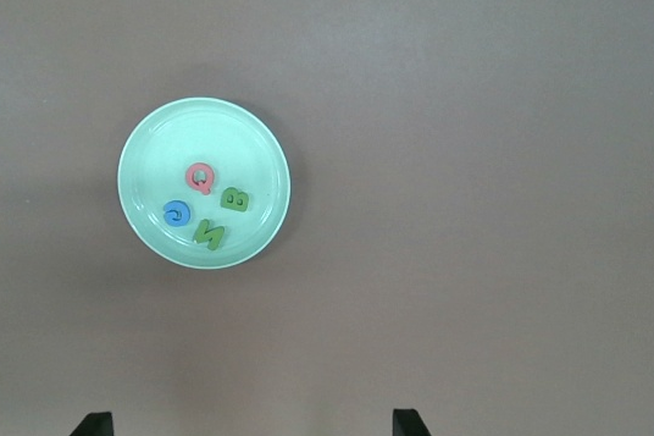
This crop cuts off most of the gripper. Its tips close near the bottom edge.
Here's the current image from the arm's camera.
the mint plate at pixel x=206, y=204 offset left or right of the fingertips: Left: 8 cm.
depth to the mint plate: 57 cm.
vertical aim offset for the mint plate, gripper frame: Up: 6 cm.
